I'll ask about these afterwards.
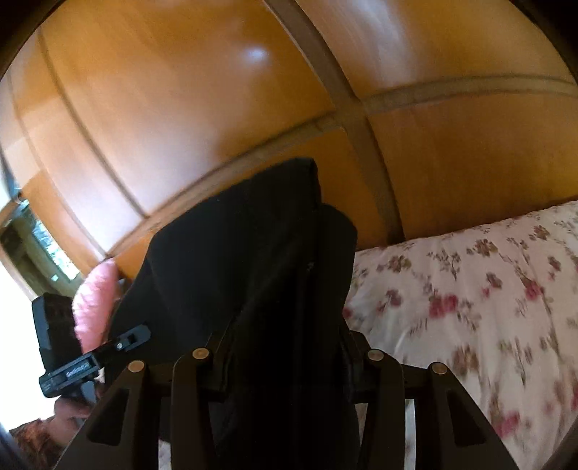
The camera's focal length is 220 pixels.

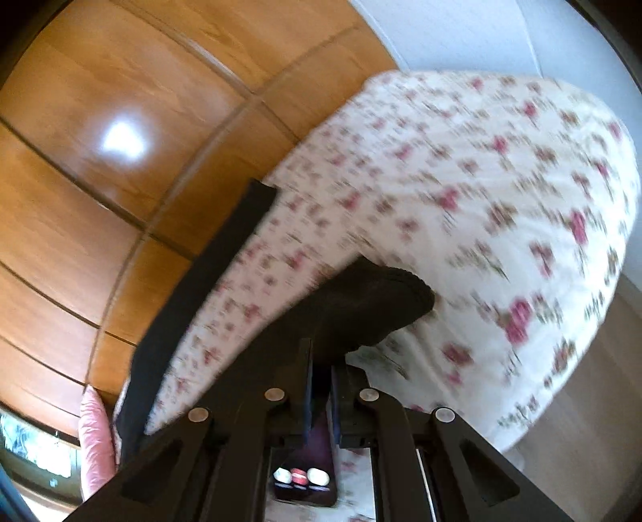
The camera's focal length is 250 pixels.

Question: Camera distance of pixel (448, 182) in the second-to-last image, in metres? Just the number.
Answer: 0.159

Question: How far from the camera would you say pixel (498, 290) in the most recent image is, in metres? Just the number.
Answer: 0.144

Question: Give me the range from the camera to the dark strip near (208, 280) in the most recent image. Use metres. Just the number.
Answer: 0.419

